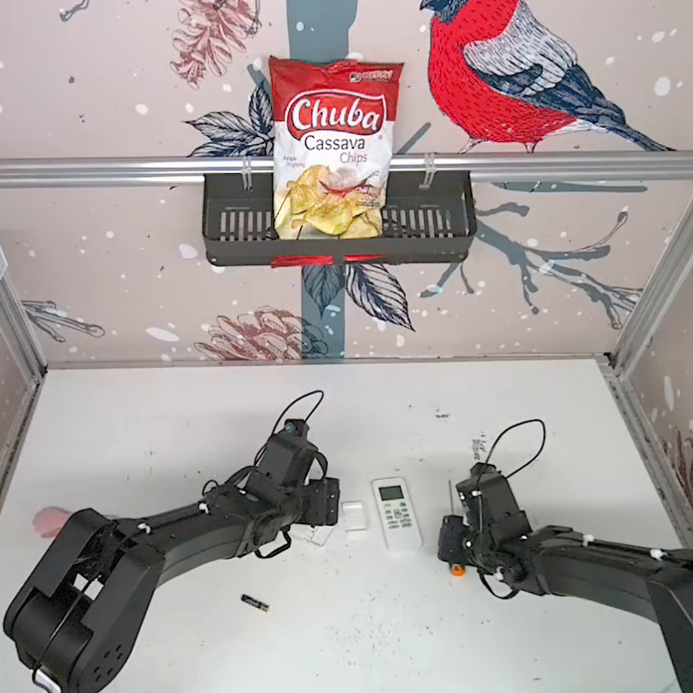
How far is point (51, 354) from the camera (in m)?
1.260
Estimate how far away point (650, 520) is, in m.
1.026
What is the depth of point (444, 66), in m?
0.874
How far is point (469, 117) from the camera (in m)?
0.930
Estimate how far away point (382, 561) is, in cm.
95.8
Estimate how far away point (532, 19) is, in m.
0.832
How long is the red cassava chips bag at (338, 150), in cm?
24.3
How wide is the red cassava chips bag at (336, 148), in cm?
17.2
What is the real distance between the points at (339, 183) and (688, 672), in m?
0.705
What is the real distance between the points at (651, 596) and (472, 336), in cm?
79.3
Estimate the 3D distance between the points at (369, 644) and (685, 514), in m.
0.620
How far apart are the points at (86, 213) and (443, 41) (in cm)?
61.2
